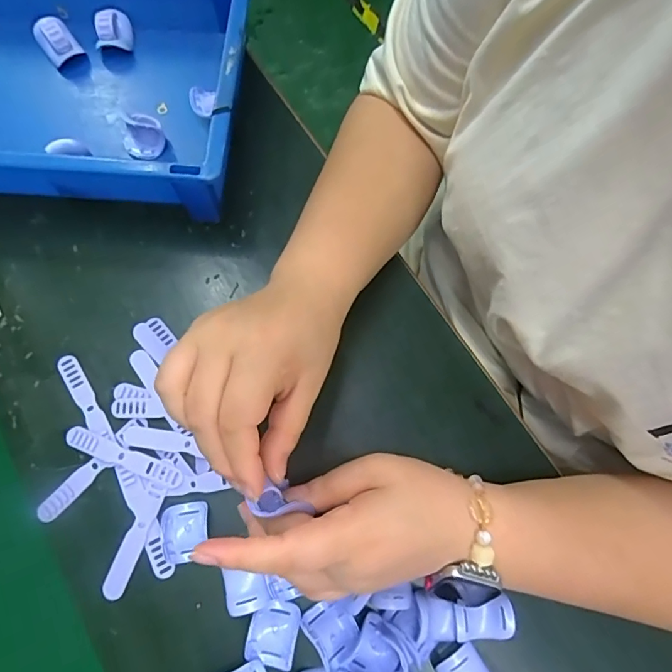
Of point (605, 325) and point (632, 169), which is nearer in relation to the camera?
point (632, 169)

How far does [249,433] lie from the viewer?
0.753ft

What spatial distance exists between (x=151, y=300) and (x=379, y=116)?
23.0 centimetres

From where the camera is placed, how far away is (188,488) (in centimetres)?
33.2

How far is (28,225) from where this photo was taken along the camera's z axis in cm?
39.5

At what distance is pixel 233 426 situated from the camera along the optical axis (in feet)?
0.75

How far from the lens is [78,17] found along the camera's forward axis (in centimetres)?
42.9

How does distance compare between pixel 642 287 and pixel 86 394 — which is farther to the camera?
pixel 86 394

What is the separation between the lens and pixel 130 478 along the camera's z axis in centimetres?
33.3

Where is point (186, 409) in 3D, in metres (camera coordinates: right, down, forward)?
(-0.076, 0.037, 0.238)

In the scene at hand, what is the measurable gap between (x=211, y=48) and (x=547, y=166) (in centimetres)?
36.2

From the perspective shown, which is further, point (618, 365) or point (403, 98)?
point (403, 98)

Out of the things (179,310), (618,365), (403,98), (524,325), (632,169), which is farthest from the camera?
(179,310)

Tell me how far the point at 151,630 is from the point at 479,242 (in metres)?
0.33

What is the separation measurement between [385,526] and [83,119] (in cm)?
41.9

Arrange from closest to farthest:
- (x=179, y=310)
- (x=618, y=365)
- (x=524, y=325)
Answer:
1. (x=618, y=365)
2. (x=524, y=325)
3. (x=179, y=310)

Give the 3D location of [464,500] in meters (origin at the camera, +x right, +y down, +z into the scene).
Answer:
(0.073, 0.093, 0.268)

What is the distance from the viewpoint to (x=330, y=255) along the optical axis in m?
0.30

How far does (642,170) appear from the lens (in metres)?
0.22

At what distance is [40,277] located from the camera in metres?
0.39

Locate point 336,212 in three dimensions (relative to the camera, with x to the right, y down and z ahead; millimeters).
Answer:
(0, -82, 315)

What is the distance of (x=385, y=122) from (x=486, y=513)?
11.17 inches

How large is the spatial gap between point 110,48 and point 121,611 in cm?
46.0
